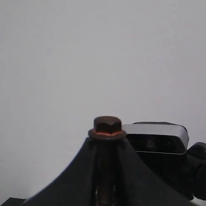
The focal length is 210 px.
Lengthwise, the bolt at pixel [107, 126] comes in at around 14 millimetres.
